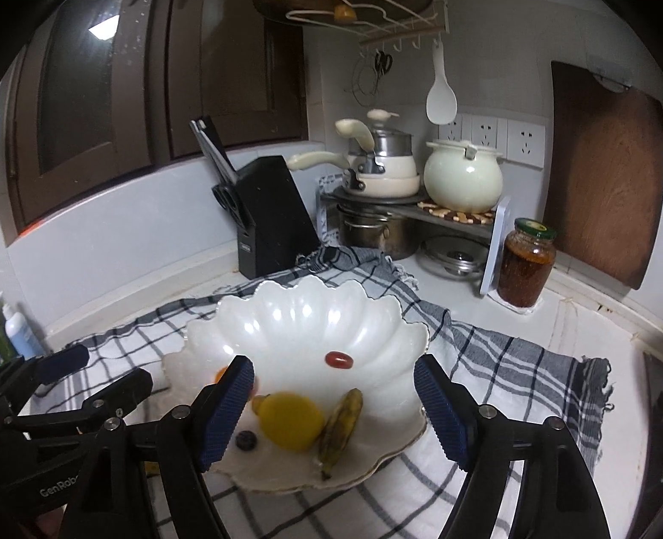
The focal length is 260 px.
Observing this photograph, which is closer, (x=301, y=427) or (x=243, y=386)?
(x=243, y=386)

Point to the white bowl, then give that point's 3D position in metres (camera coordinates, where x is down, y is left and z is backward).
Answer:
[294, 318], at (0.068, 0.051, -0.357)

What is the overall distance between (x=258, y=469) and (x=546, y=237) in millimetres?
498

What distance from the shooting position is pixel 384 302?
1.062ft

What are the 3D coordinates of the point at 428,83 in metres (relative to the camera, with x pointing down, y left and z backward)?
(-0.453, -0.229, -0.488)

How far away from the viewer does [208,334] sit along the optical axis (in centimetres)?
30.1

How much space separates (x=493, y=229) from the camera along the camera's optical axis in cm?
35.6

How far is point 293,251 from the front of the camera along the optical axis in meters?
0.525

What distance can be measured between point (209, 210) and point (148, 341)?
0.286 meters

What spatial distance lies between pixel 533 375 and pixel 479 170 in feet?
1.108

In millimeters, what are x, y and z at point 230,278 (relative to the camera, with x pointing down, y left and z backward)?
(17, 214, -530)

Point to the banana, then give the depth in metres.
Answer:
(341, 424), 0.201 metres

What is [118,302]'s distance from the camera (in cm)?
39.4

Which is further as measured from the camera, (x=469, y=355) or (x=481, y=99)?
(x=481, y=99)

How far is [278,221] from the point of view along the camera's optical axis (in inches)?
18.79

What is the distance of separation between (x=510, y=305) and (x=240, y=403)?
18.24 inches

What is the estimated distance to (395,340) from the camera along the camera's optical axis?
0.969 ft

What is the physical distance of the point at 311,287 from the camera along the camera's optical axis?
0.367 meters

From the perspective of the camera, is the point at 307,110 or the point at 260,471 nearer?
the point at 260,471
